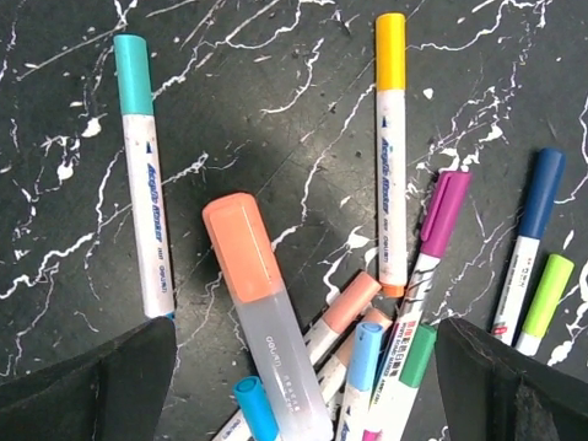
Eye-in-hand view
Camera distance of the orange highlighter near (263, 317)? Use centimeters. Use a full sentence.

Seen from the camera, the orange highlighter near (263, 317) lies at a depth of 20.7 cm.

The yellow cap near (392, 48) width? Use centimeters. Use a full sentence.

The physical width of the yellow cap near (392, 48) comes out to 1.3 cm.

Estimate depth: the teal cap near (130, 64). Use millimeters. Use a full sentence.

The distance from the camera to the teal cap near (130, 64) is 190 mm.

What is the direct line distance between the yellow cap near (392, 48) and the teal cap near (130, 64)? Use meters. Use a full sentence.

The estimated distance from the teal cap near (130, 64) to the yellow cap near (392, 48) is 0.106 m.

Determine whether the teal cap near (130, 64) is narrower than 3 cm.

yes

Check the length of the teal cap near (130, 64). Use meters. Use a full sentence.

The physical length of the teal cap near (130, 64) comes to roughly 0.030 m.

